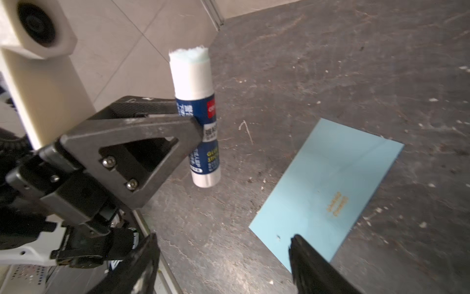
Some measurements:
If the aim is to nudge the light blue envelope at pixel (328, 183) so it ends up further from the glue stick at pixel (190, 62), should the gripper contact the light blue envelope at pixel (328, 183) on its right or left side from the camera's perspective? left
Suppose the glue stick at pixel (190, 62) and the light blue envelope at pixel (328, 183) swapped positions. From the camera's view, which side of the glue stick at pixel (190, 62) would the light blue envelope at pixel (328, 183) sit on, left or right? left
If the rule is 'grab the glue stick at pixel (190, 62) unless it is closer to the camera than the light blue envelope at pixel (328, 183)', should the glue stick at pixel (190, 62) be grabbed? no
